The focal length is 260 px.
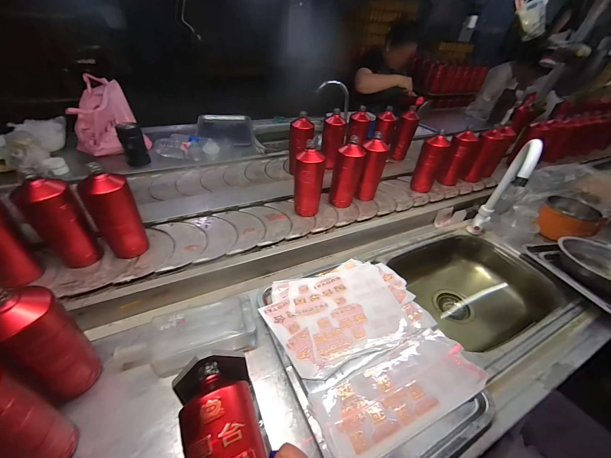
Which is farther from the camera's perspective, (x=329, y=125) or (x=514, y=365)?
(x=329, y=125)

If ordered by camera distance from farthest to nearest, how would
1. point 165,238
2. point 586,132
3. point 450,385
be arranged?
point 586,132
point 165,238
point 450,385

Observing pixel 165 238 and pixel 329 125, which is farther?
pixel 329 125

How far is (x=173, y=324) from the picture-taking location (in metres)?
0.449

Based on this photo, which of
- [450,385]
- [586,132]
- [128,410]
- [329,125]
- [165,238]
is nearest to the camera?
[128,410]

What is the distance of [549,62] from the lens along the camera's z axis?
62.54 inches

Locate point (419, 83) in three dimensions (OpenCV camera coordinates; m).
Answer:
(0.884, -1.133, 2.015)

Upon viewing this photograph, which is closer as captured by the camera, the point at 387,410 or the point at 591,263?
the point at 387,410

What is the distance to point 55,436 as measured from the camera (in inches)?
12.08

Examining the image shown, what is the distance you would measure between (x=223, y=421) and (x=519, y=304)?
2.463 ft

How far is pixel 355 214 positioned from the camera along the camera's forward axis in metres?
0.783

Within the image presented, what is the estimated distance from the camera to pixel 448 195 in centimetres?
92.2

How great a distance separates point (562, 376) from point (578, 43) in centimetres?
198.7

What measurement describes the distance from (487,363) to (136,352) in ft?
2.008

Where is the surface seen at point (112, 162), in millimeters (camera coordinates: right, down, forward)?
(-764, -265, 1025)

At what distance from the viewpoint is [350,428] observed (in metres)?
0.380

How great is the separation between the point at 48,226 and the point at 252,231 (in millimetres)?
397

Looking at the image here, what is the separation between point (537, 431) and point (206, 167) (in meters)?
1.455

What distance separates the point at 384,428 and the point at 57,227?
670mm

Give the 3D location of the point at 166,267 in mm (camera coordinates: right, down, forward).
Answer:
(-305, 85, 569)

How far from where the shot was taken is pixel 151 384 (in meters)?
0.418

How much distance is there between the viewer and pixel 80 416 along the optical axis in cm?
37.4

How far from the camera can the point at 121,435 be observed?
0.365 m
